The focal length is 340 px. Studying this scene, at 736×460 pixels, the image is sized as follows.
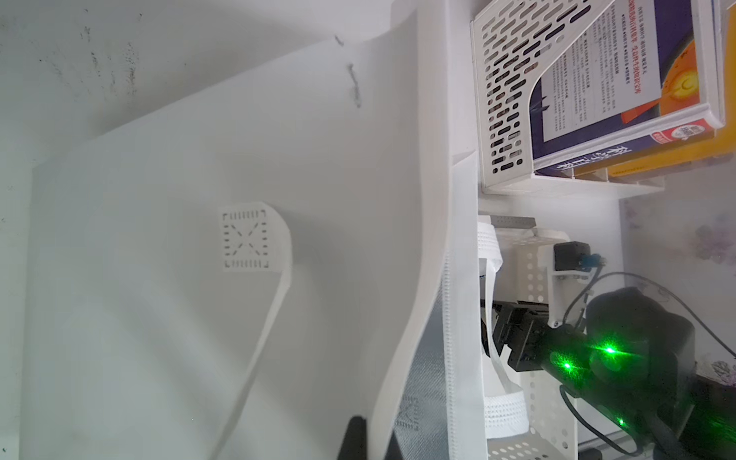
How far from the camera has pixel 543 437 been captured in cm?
45.6

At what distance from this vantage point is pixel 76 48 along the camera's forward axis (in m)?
0.326

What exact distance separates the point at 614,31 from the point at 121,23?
1.708 feet

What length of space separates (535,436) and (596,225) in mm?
383

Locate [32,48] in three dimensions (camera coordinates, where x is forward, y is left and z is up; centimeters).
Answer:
(31.3, 30.4, 15.3)

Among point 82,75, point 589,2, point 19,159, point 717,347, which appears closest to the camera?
point 19,159

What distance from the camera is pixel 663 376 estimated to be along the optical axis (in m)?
0.251

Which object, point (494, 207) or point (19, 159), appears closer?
point (19, 159)

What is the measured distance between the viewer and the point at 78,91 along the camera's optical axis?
32.3cm

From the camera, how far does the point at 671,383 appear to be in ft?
0.812

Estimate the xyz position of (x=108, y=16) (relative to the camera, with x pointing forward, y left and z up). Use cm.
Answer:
(34.1, 25.6, 19.7)

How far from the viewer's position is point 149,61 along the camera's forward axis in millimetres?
351

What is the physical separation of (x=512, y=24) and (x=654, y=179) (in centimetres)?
35.1

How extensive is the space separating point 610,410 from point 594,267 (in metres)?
0.155

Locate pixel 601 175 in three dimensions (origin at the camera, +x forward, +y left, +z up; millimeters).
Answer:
(513, -355, 77)

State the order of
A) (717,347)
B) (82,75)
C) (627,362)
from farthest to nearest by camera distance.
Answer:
(717,347) > (82,75) > (627,362)

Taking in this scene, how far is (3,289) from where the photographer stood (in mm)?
285

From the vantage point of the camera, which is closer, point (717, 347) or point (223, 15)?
point (223, 15)

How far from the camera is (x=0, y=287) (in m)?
0.284

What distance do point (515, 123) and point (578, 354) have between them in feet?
0.948

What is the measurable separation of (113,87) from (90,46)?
4.0 cm

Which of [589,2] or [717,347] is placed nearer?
[589,2]

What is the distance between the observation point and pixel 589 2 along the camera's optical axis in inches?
15.18
